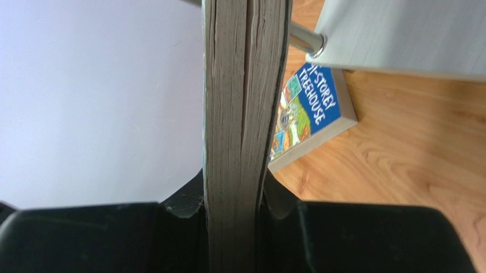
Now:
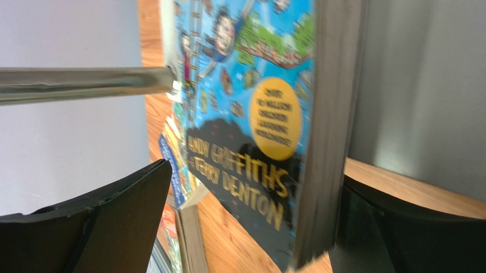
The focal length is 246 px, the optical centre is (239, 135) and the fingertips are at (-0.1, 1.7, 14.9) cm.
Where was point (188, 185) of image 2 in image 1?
[279, 147]
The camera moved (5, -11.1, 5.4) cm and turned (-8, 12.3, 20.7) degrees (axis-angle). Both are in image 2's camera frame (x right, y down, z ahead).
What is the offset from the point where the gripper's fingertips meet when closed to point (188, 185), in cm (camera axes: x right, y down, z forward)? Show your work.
In image 1: (279, 147)
Lens distortion: small
Corrected for the turn = (279, 147) rotated by (8, -12.3, -20.7) degrees = (222, 108)
Parallax in y = 108 − 185 = -77 px
Pixels from centre = 108 − 135 = -27 px
Depth = (focal length × move down − pixels from centre × move ahead) / parallax = (246 × (-11.1) − (-27) × 5.4) / (-77) = (-2730.6 − (-145.8)) / (-77) = -2584.8 / (-77) = 33.6 cm
Right of the camera = (x − centre x) × depth / focal length = (188 − 239) × 33.6 / 246 = -7.0 cm
Down from the camera = (y − centre y) × depth / focal length = (185 − 135) × 33.6 / 246 = 6.8 cm
From the fingertips = (right, down, depth) − fingertips = (-7.0, 6.8, 33.6) − (-0.1, 1.7, 14.9) = (-6.9, 5.1, 18.7) cm
Between the fingers? no
